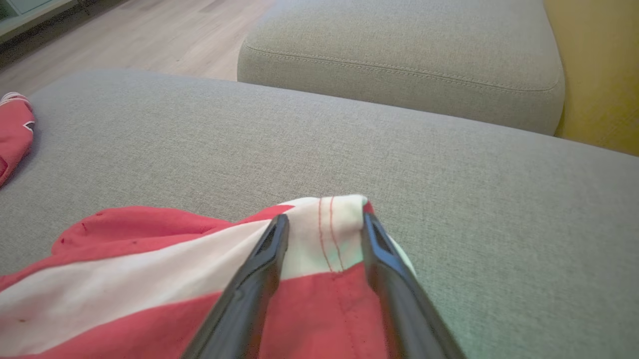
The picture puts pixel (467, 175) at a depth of 18.9 centimeters.
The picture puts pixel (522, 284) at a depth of 13.7 centimeters.
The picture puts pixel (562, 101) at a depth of 32.0 centimeters.
